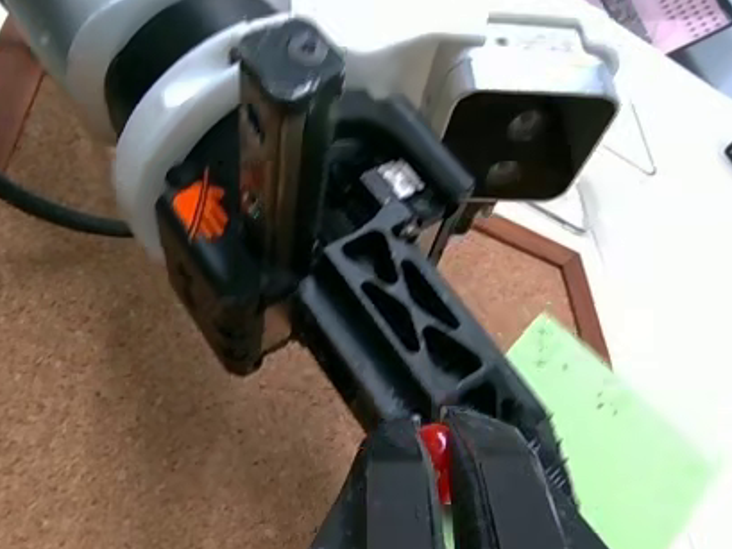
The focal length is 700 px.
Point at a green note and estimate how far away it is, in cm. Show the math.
Position in the image: (643, 478)
Endpoints: (511, 347), (680, 530)
Size in the image = √((680 − 511)² + (530 − 347)²) = 249 px
Actual size ≈ 5.1 cm
Distance = focal length × actual size ÷ size in the image = 700 × 5.1 ÷ 249 = 14.3 cm
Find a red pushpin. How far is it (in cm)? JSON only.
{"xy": [435, 433], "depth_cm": 9.1}
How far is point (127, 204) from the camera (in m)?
0.14
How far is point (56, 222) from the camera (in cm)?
21.0
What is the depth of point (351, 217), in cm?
14.6
